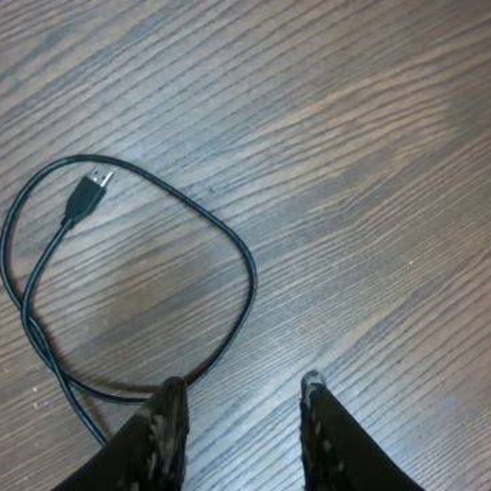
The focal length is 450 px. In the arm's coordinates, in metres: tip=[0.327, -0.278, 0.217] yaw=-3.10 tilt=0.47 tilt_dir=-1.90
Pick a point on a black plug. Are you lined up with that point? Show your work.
Black plug: pixel (90, 190)
Spot straight below the gripper: (193, 287)
Gap right in the image ~ -0.069 m
Gap up in the image ~ 0.066 m
Image right, in the arm's axes = (cos(yaw), sin(yaw)) = (cos(-3.10), sin(-3.10)) = (-0.999, -0.042)
Image up, in the arm's axes = (-sin(yaw), cos(yaw)) = (0.042, -0.999)
Move = gap right * image right + gap up * image up = -0.069 * (-0.999, -0.042) + 0.066 * (0.042, -0.999) = (0.072, -0.063) m
New position = tip + move = (0.327, -0.278) + (0.072, -0.063) = (0.399, -0.341) m
Length of the move = sqrt(0.072**2 + (-0.063)**2) = 0.096 m
Lined up (within 0.02 m)? 0.096 >= 0.02, so no
